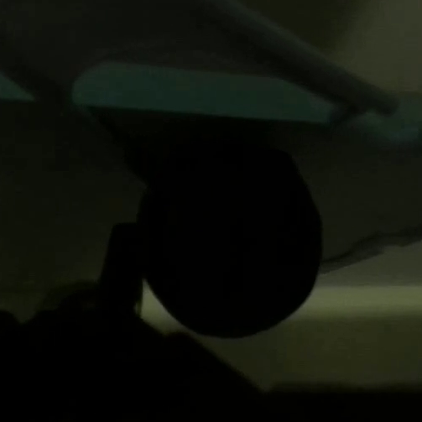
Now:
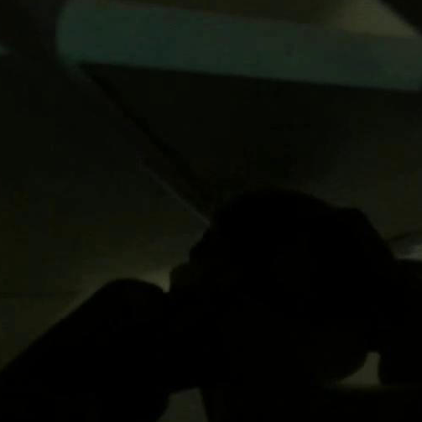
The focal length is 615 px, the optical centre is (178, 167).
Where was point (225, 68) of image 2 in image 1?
[186, 109]
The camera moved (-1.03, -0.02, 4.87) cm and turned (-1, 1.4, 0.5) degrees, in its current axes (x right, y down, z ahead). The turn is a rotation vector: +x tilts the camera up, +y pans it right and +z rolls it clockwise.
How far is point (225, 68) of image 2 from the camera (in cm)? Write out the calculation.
Same point in image 1: (186, 109)
Lens distortion: small
Corrected for the turn = (186, 109) rotated by (1, -1.4, -0.5) degrees = (170, 98)
Parallax in x = 170 − 225 = -55 px
Pixels from centre = 170 − 178 = -8 px
Depth = (focal length × move right − pixels from centre × move ahead) / parallax = (615 × (-1.03) − (-8) × 4.87) / (-55) = (-633.45 − (-38.96)) / (-55) = -594.49 / (-55) = 10.8 cm
